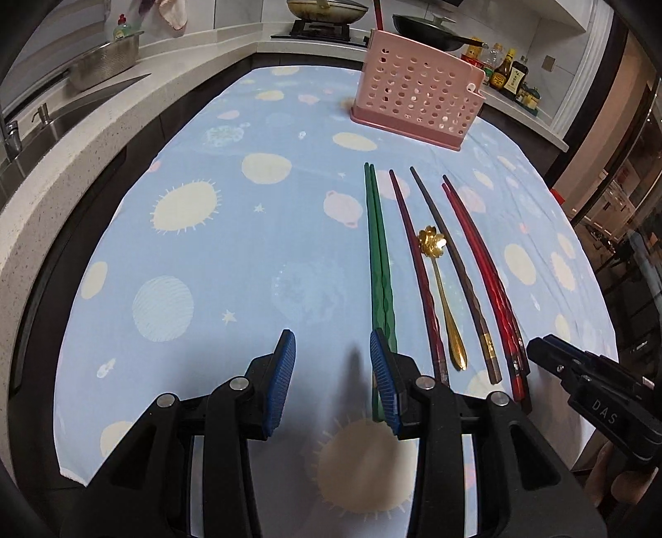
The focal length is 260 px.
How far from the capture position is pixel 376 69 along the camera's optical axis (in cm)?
25.2

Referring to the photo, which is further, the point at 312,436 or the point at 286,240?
the point at 286,240

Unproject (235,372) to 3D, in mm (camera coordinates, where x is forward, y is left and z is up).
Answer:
(128, 54, -59)

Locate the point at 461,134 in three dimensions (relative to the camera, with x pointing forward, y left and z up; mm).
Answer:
(319, -201, 208)

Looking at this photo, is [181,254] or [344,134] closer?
[181,254]

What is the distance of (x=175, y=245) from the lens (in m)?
0.166

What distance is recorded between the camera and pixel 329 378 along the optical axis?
0.443ft

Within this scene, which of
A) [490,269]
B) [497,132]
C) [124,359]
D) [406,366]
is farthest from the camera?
[497,132]

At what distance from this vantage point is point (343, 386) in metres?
0.133

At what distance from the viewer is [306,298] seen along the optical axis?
0.529 feet

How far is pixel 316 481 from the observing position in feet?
0.328

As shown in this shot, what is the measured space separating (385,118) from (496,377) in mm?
338

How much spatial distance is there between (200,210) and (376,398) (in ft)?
0.625

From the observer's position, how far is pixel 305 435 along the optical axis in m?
0.115

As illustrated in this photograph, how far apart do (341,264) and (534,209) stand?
350 millimetres

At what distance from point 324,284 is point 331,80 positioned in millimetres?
463

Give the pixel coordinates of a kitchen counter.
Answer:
[75,136]

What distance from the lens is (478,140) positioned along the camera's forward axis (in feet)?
1.303
